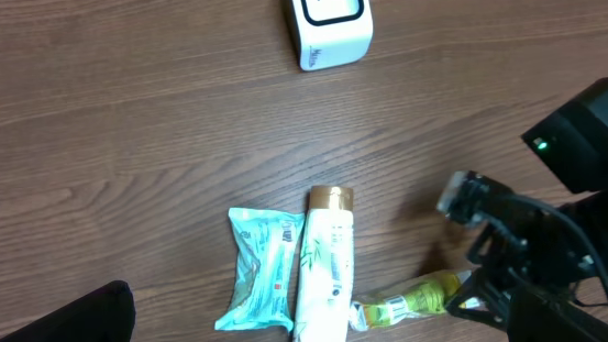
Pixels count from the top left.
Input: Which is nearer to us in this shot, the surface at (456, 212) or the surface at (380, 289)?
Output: surface at (456, 212)
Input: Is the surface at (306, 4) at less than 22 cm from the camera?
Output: no
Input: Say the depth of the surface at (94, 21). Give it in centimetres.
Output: 44.0
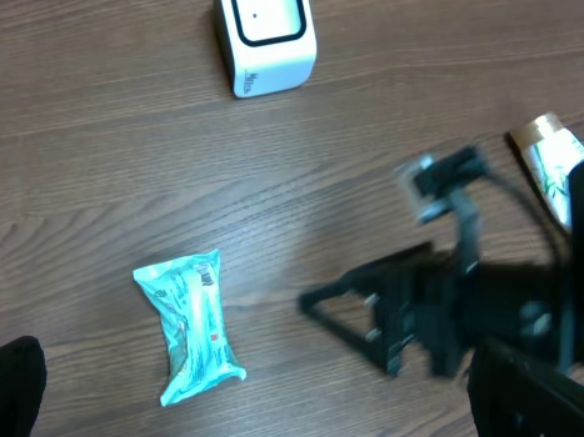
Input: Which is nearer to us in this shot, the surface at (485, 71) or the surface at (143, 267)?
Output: surface at (143, 267)
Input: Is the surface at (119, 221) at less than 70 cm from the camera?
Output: yes
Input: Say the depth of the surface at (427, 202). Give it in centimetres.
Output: 25.6
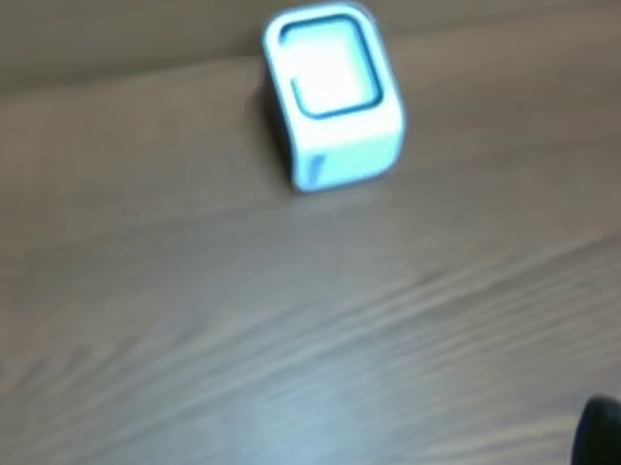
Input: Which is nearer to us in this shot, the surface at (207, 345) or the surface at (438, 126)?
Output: surface at (207, 345)
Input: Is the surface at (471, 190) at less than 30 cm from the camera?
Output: no
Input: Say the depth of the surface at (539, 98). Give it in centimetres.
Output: 58.9
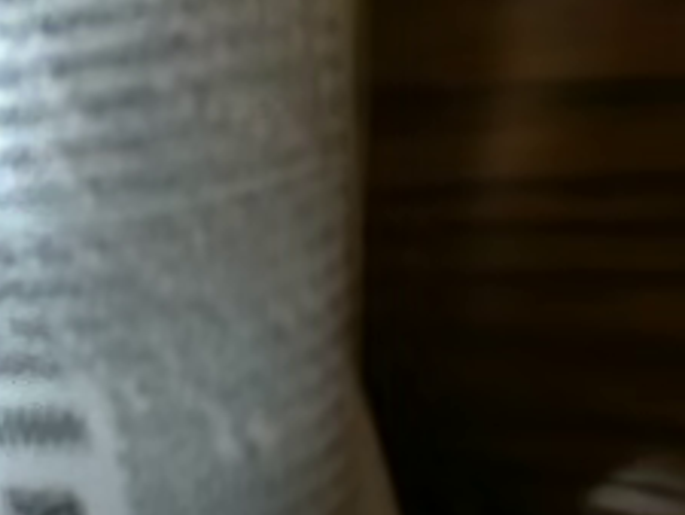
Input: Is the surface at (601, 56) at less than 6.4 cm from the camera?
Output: no
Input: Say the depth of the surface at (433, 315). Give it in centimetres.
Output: 9.6
